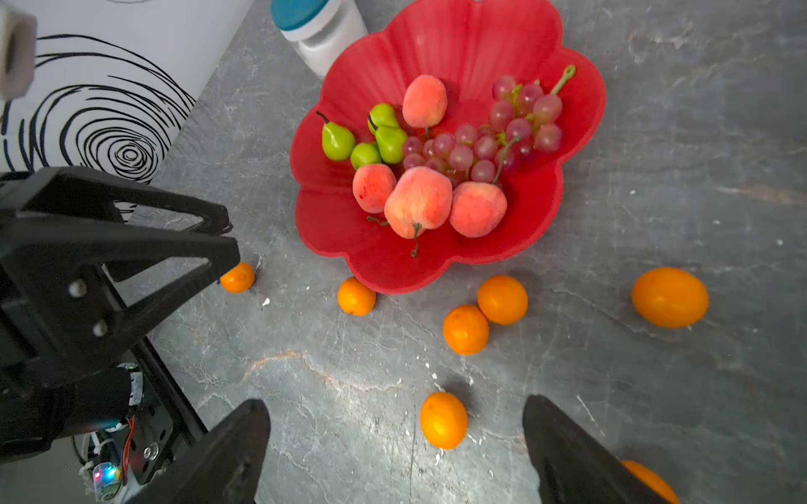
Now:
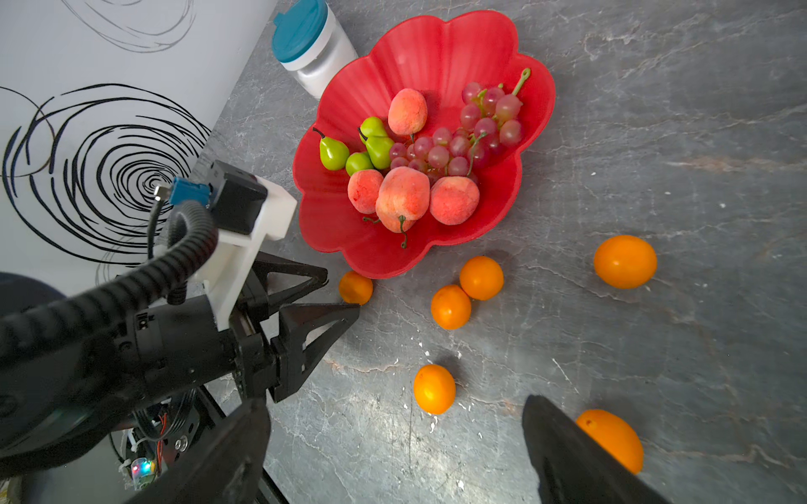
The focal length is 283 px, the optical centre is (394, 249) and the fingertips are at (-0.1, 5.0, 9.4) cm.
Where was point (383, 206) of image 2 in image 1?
[398, 211]
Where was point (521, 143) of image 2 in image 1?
[563, 152]
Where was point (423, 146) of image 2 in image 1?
[445, 144]
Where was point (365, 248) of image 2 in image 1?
[370, 255]
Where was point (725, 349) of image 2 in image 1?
[774, 404]
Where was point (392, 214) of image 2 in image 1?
[407, 221]
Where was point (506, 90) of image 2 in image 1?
[544, 89]
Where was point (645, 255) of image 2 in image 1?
[695, 293]
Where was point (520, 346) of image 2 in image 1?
[541, 378]
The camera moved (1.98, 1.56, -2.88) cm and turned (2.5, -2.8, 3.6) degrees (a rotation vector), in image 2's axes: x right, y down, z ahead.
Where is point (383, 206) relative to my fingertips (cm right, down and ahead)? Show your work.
Match in image 1: (398, 211)
Lens distortion: small
Without the rotation = (398, 211) rotated by (-2.5, 2.8, -3.6) degrees = (410, 223)
Parallax in x = 410 - 383 = 27 px
Pixels from centre = 410 - 394 = 16 px
Depth = (focal length * move right - pixels from centre * move ahead) / parallax = (283 * 1.98 - 16 * (-2.88)) / 27 = (560.34 - (-46.08)) / 27 = 606.42 / 27 = 22.5 cm
Right of the camera ≈ -0.9 cm
Down from the camera ≈ -3.2 cm
From the fingertips = (right, down, depth) - fingertips = (-0.9, -3.2, 22.5) - (-0.1, 5.0, 9.4) = (-0.8, -8.2, 13.1) cm
Would closing now pinch that exact spot? no
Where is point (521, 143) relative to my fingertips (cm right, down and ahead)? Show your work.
Match in image 1: (563, 152)
Lens distortion: small
Without the rotation = (563, 152) rotated by (-2.5, 2.8, -3.6) degrees = (573, 152)
Parallax in x = 573 - 521 = 52 px
Pixels from centre = 573 - 394 = 179 px
Depth = (focal length * move right - pixels from centre * move ahead) / parallax = (283 * 1.98 - 179 * (-2.88)) / 52 = (560.34 - (-515.52)) / 52 = 1075.86 / 52 = 20.7 cm
Right of the camera ≈ 9.4 cm
Down from the camera ≈ -7.3 cm
From the fingertips = (right, down, depth) - fingertips = (9.4, -7.3, 20.7) - (-0.1, 5.0, 9.4) = (9.5, -12.3, 11.3) cm
Would closing now pinch that exact spot? no
